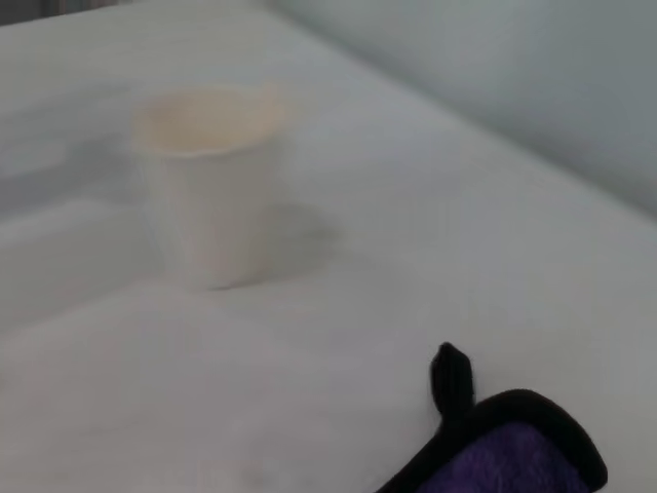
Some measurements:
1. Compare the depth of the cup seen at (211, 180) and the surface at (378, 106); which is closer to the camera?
the cup seen at (211, 180)
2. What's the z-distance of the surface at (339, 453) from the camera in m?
0.24 m
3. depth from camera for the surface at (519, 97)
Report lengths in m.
0.44 m
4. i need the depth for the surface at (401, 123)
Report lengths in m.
0.44 m
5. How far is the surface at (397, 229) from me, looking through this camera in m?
0.35 m
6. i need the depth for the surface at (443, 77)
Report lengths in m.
0.48 m
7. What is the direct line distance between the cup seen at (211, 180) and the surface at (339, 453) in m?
0.12 m
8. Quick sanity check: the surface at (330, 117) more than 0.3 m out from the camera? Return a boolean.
true
